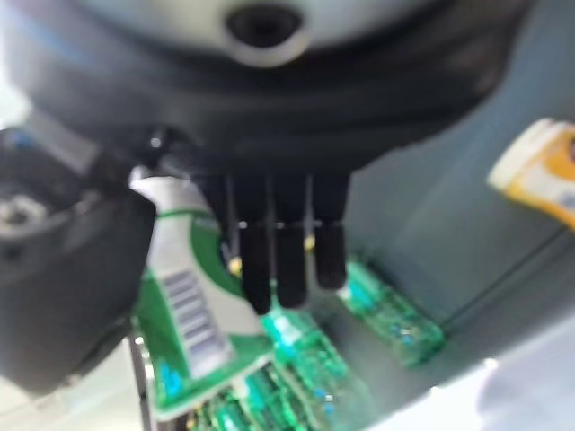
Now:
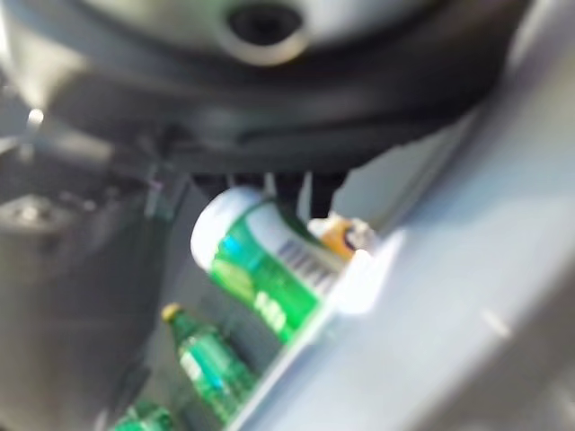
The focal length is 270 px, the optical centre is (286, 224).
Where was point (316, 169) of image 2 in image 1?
on the gripper
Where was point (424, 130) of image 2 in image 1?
on the gripper
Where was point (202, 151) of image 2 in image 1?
on the gripper
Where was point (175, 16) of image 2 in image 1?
moved
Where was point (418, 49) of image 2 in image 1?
on the gripper
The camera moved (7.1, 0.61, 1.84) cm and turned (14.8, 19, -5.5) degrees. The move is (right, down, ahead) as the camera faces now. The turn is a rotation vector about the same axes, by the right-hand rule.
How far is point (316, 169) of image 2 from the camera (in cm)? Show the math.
Match in image 1: it moves with the camera, so can't triangulate
Depth by eye ≈ 7.7 cm
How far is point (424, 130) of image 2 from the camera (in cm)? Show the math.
Match in image 1: it moves with the camera, so can't triangulate
Depth by eye ≈ 6.1 cm
